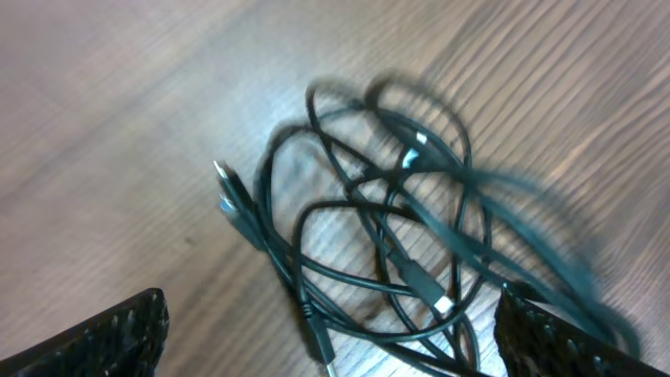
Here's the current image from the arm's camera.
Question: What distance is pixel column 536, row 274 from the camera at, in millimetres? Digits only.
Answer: 231

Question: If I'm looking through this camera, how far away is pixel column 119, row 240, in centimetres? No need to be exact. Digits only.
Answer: 19

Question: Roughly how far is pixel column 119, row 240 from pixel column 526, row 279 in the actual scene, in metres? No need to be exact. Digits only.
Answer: 0.26

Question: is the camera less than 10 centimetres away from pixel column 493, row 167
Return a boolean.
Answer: False

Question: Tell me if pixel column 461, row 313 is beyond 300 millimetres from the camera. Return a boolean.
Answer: False

